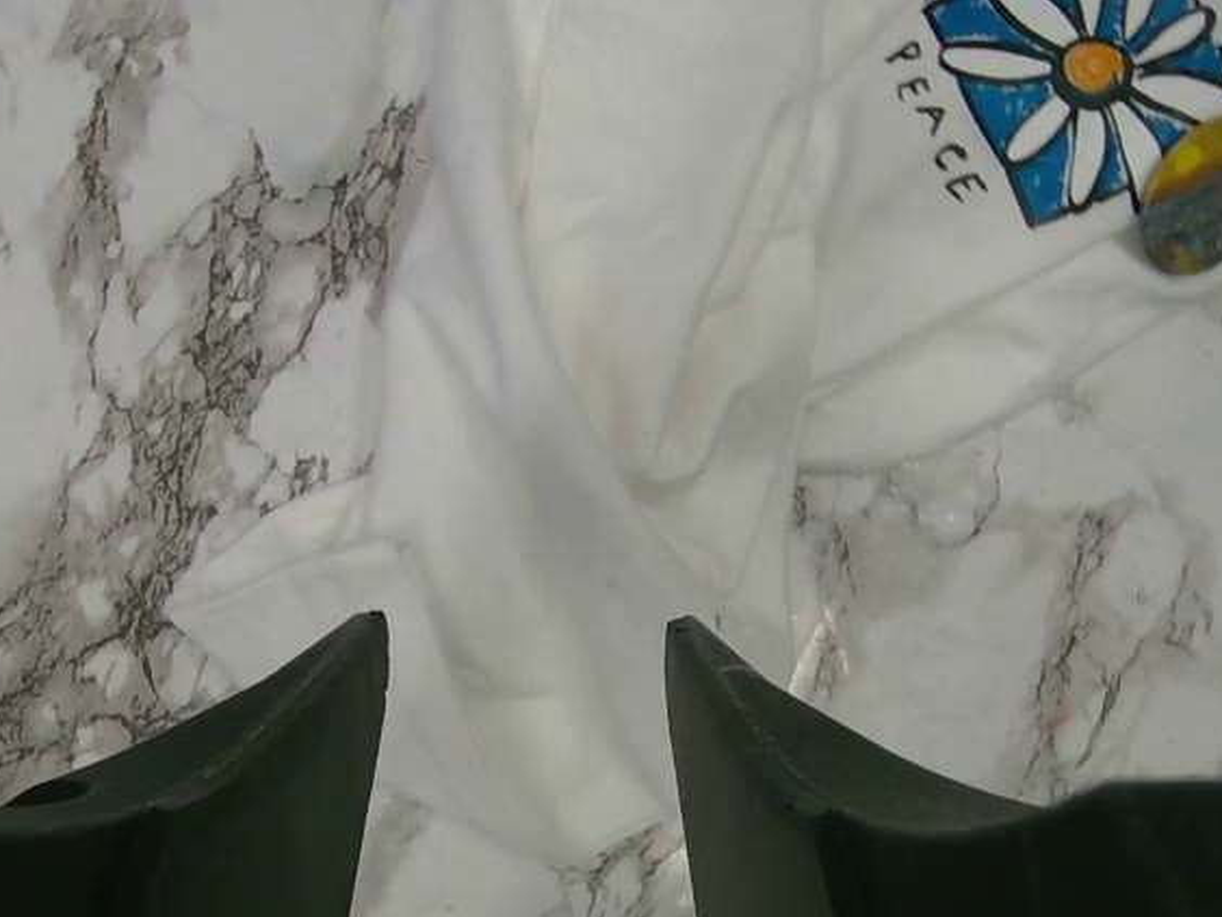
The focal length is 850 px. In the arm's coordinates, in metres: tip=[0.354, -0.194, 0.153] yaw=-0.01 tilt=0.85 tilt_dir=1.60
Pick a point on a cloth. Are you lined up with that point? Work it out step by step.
Cloth: pixel (711, 226)
Going straight down, the gripper lands at: (562, 572)
Gap right in the image ≈ 0.046 m
Gap up in the image ≈ 0.104 m
Image right, in the arm's axes = (cos(yaw), sin(yaw)) = (cos(-0.01), sin(-0.01)) = (1.000, -0.010)
Image up, in the arm's axes = (-sin(yaw), cos(yaw)) = (0.010, 1.000)
Move = gap right · image right + gap up · image up = 0.046 · (1.000, -0.010) + 0.104 · (0.010, 1.000) = (0.047, 0.104) m
New position = tip + move = (0.354, -0.194) + (0.047, 0.104) = (0.401, -0.090) m
Length of the move = √(0.047² + 0.104²) = 0.114 m
Lined up (within 0.02 m)? 0.114 ≥ 0.02, so no
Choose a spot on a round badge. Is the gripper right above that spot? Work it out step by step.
Round badge: pixel (1192, 224)
Going straight down, the gripper lands at: (562, 572)
Gap right in the image ≈ 0.190 m
Gap up in the image ≈ 0.105 m
Image right, in the arm's axes = (cos(yaw), sin(yaw)) = (cos(-0.01), sin(-0.01)) = (1.000, -0.010)
Image up, in the arm's axes = (-sin(yaw), cos(yaw)) = (0.010, 1.000)
Move = gap right · image right + gap up · image up = 0.190 · (1.000, -0.010) + 0.105 · (0.010, 1.000) = (0.191, 0.103) m
New position = tip + move = (0.354, -0.194) + (0.191, 0.103) = (0.545, -0.091) m
Length of the move = √(0.191² + 0.103²) = 0.217 m
Lined up (within 0.02 m)? 0.217 ≥ 0.02, so no
